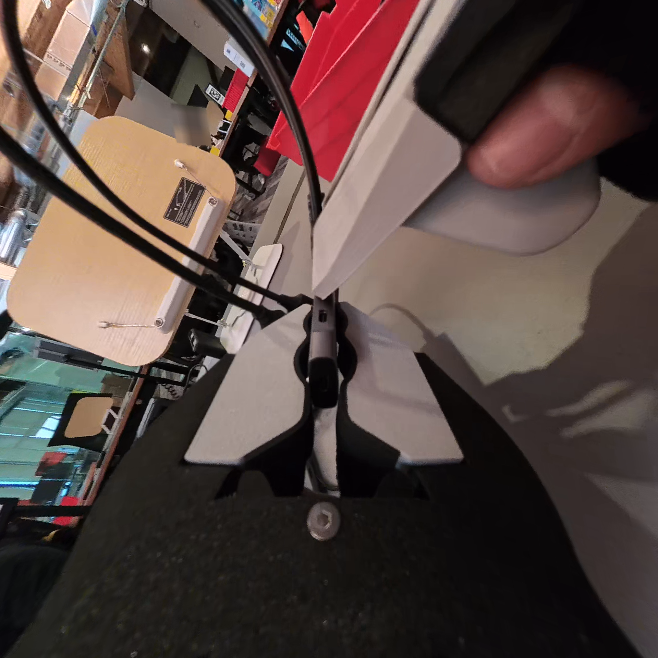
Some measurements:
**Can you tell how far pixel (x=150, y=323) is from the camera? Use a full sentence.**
Pixel (x=150, y=323) has a depth from the camera of 404 mm.

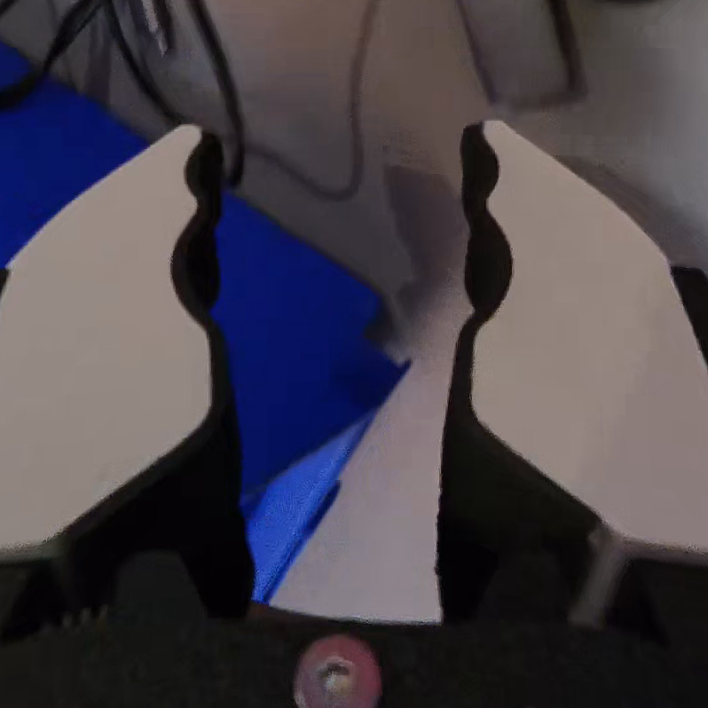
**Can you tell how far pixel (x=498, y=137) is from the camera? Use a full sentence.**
Pixel (x=498, y=137) has a depth from the camera of 114 mm.

